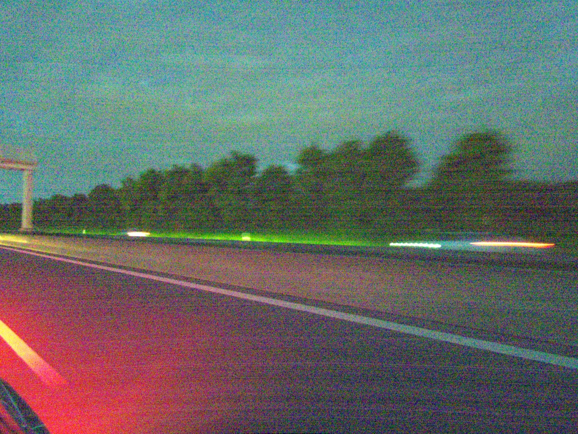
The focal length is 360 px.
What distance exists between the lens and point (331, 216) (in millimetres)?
35908

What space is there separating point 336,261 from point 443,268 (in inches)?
74.9

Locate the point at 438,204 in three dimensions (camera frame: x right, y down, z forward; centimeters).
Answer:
(1208, -102, 2892)

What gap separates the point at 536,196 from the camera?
2459 centimetres

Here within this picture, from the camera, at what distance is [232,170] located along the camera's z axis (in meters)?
50.1

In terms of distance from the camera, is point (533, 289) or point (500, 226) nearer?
point (533, 289)

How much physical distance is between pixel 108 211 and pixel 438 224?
66.4 m

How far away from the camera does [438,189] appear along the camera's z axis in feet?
95.4

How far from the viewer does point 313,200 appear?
123 feet

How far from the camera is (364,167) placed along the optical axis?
1390 inches

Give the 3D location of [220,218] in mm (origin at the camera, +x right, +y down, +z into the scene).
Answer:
(-9189, 186, 48883)

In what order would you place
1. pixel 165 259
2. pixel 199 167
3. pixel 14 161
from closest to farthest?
1. pixel 165 259
2. pixel 14 161
3. pixel 199 167

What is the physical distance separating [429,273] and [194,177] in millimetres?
48413

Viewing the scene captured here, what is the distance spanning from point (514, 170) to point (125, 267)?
25.6 metres

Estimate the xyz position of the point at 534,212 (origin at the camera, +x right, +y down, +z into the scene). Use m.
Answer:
(17.08, -0.28, 24.86)

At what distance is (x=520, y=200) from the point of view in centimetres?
2480

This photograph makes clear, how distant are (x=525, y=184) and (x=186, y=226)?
42.9 metres

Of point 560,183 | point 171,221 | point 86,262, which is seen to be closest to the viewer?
point 86,262

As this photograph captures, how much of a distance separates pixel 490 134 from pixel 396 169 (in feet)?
26.2

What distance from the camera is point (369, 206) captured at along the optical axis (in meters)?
32.7

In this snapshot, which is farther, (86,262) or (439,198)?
(439,198)

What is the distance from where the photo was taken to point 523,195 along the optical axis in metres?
24.5

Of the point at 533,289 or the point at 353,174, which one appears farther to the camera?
the point at 353,174
